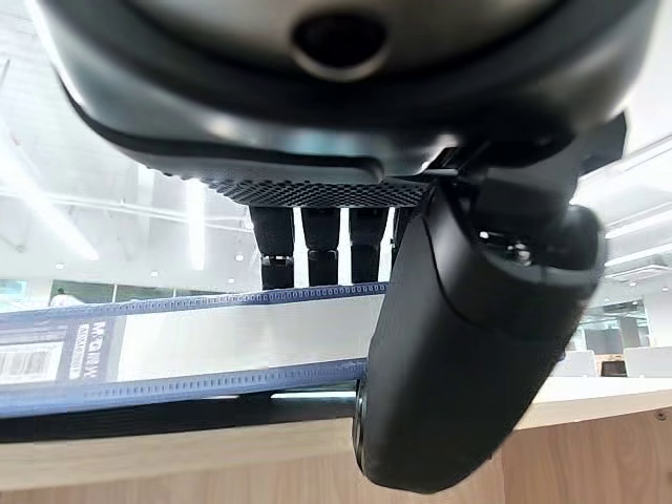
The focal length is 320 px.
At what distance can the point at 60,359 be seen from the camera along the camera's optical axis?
0.10 meters

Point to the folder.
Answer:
(210, 335)

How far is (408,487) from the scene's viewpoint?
0.269 feet

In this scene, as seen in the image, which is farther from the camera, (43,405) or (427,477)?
(43,405)

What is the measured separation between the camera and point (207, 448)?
0.397 feet

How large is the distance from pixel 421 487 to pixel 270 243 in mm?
95

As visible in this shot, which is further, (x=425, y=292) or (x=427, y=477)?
(x=427, y=477)

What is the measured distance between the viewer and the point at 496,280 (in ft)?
0.15

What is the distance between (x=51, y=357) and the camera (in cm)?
10.4

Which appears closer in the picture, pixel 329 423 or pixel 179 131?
pixel 179 131

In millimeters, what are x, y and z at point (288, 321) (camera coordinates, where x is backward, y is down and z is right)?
(-113, 20, -23)

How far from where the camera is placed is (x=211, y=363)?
0.10 metres

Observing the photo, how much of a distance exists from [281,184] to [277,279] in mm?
62

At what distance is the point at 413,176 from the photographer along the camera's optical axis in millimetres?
65

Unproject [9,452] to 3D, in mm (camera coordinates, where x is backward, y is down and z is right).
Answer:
(-110, 67, -123)

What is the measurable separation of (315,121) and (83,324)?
11.4cm

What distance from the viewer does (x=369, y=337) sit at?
0.11 metres

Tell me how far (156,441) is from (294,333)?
0.224ft
